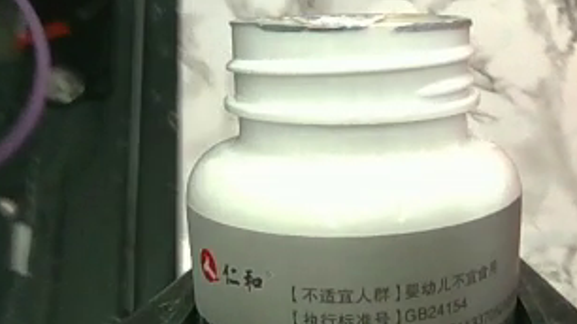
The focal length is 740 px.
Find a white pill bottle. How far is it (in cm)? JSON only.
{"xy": [353, 287], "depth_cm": 9.3}
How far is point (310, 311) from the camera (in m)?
0.09
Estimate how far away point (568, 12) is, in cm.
56.6
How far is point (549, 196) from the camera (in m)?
0.48
